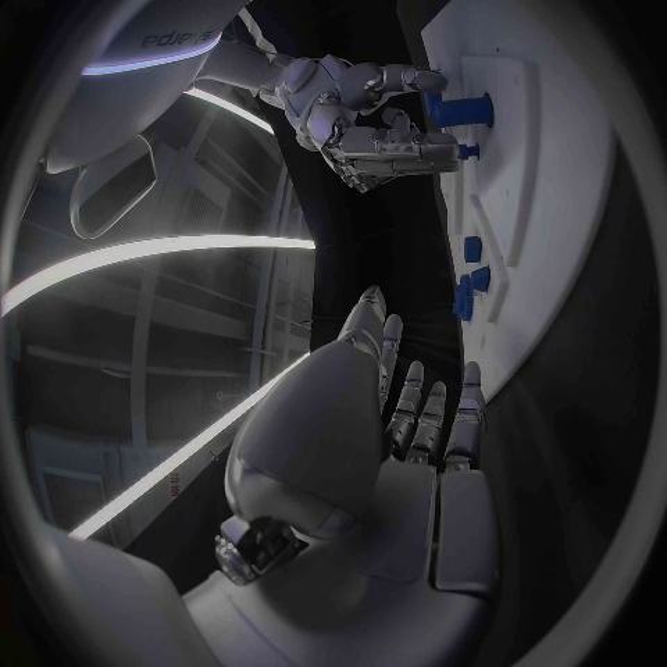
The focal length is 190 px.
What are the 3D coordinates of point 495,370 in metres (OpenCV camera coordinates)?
(0.143, 0.027, 0.130)

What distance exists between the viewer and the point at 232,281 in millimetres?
2286

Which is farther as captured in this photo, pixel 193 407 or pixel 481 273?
pixel 193 407

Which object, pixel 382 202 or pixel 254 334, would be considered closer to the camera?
pixel 382 202

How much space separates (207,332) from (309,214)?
1.58 meters

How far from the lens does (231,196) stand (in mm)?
2258

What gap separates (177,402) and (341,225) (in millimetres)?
2367

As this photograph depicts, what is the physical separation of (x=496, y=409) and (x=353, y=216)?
155.9cm

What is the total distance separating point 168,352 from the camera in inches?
61.84

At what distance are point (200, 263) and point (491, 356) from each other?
2588 millimetres

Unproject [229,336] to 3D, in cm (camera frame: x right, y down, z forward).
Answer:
(-135.6, 4.1, 219.6)

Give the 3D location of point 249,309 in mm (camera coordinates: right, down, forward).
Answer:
(-1241, -276, 2542)

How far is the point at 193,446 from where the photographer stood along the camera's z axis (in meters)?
1.06

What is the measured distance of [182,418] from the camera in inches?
67.71

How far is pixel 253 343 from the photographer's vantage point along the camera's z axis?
249.5cm

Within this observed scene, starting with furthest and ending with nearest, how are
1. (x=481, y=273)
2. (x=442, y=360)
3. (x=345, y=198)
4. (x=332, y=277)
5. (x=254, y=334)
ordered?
(x=254, y=334) > (x=332, y=277) > (x=345, y=198) > (x=442, y=360) > (x=481, y=273)

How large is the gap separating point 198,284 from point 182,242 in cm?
88.8

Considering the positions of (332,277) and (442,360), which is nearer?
(442,360)

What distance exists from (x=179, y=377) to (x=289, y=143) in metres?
2.21

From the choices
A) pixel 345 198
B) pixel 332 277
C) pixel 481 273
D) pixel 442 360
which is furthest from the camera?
pixel 332 277

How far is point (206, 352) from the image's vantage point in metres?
1.98

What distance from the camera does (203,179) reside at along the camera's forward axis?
1.84m

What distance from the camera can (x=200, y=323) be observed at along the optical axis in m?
1.83
